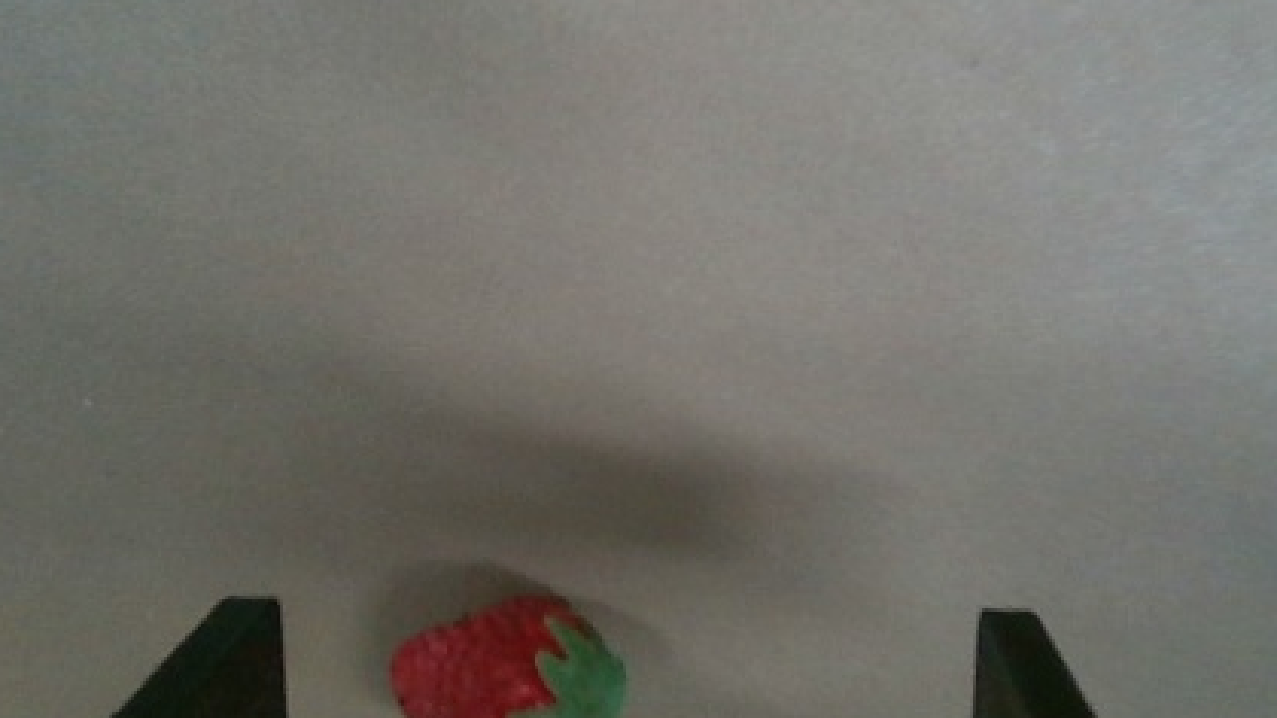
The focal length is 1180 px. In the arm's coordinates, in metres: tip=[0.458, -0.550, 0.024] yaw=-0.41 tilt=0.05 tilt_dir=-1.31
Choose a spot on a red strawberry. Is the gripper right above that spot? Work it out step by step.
Red strawberry: at (509, 689)
Where the gripper would land: (637, 587)
Error right in the picture ~ -0.019 m
Error up in the picture ~ -0.006 m
Picture right, in the arm's axes = (cos(yaw), sin(yaw)) = (cos(-0.41), sin(-0.41)) = (0.917, -0.399)
Picture up, in the arm's axes = (-sin(yaw), cos(yaw)) = (0.399, 0.917)
Move = error right * picture right + error up * picture up = -0.019 * (0.917, -0.399) + (-0.006) * (0.399, 0.917) = (-0.020, 0.002) m
New position = tip + move = (0.458, -0.550) + (-0.020, 0.002) = (0.438, -0.548) m
Distance to move = sqrt((-0.020)**2 + 0.002**2) = 0.02010 m
Lined up (within 0.02 m)? 0.02010 >= 0.02, so no
